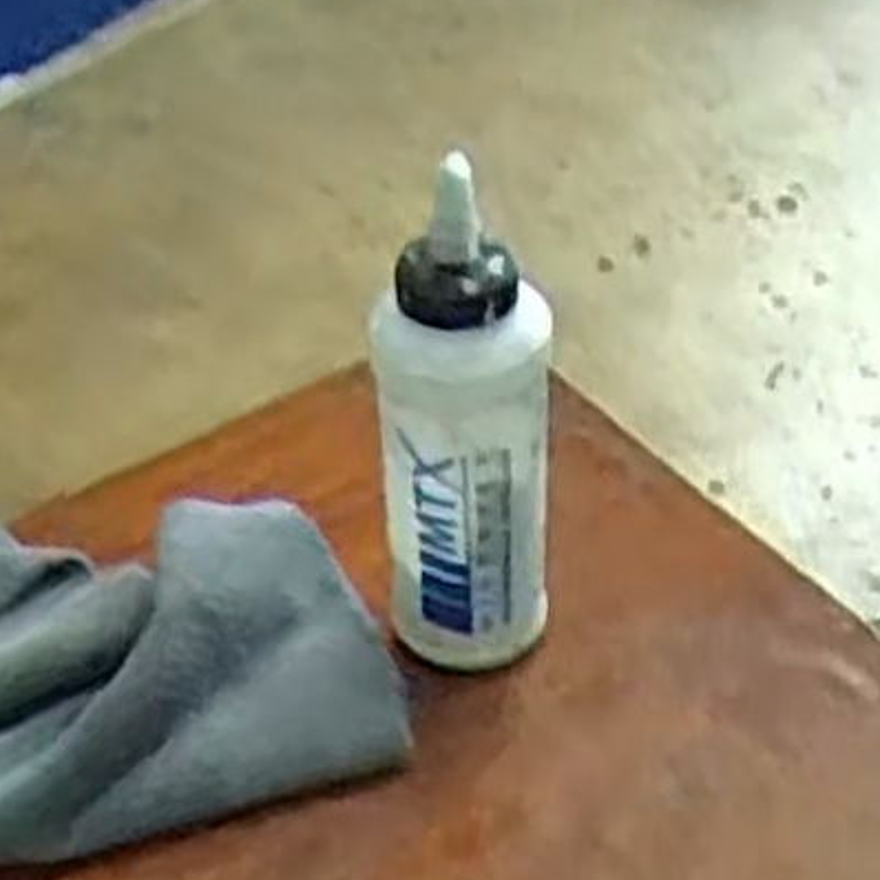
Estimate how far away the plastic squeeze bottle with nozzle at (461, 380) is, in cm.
61.3
